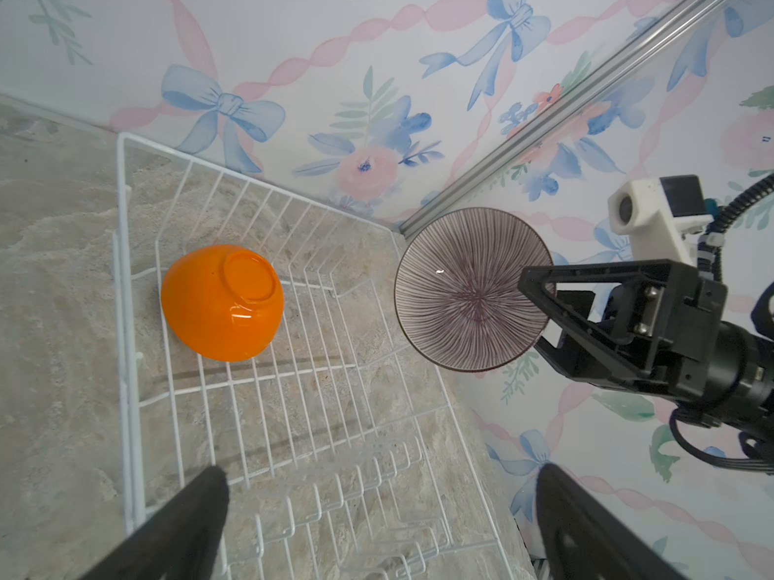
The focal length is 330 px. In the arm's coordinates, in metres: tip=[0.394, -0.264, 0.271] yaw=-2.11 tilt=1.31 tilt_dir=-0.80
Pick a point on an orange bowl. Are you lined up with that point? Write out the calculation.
Orange bowl: at (223, 301)
Spot straight below the gripper: (116, 563)
Gap right in the picture: about -0.014 m (measured in the arm's xy plane; from this camera angle, the point appears right of the landing spot)
Gap up in the picture: about 0.168 m
Picture right, in the arm's axes = (cos(yaw), sin(yaw)) = (cos(-2.11), sin(-2.11)) = (-0.513, -0.858)
Picture up, in the arm's axes = (-sin(yaw), cos(yaw)) = (0.858, -0.513)
Move = gap right * picture right + gap up * picture up = -0.014 * (-0.513, -0.858) + 0.168 * (0.858, -0.513) = (0.151, -0.074) m
Goal = tip + move = (0.394, -0.264) + (0.151, -0.074) = (0.545, -0.338) m
Distance to move = sqrt(0.151^2 + (-0.074)^2) = 0.168 m
Lined up (within 0.02 m)? 0.168 >= 0.02, so no
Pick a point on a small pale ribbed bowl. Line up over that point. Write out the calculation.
Small pale ribbed bowl: at (472, 288)
Spot straight below the gripper: (116, 563)
Gap right in the picture: about 0.121 m
Gap up in the picture: about 0.158 m
Picture right, in the arm's axes = (cos(yaw), sin(yaw)) = (cos(-2.11), sin(-2.11)) = (-0.513, -0.858)
Picture up, in the arm's axes = (-sin(yaw), cos(yaw)) = (0.858, -0.513)
Move = gap right * picture right + gap up * picture up = 0.121 * (-0.513, -0.858) + 0.158 * (0.858, -0.513) = (0.073, -0.185) m
Goal = tip + move = (0.394, -0.264) + (0.073, -0.185) = (0.467, -0.449) m
Distance to move = sqrt(0.073^2 + (-0.185)^2) = 0.199 m
Lined up to begin with (within 0.02 m)? 0.199 >= 0.02, so no
